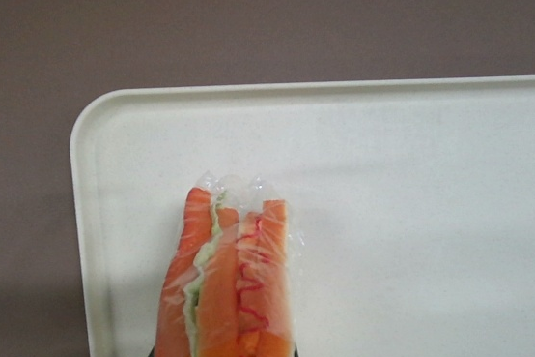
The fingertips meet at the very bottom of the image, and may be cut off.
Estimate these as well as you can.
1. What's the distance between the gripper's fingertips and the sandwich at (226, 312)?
61 mm
